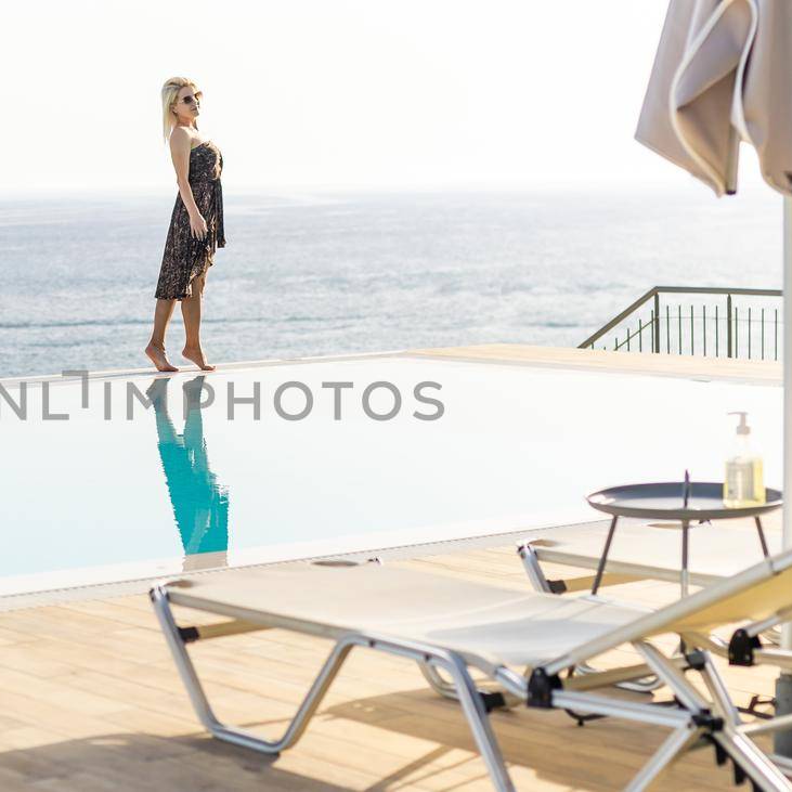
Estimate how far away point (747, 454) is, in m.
3.326
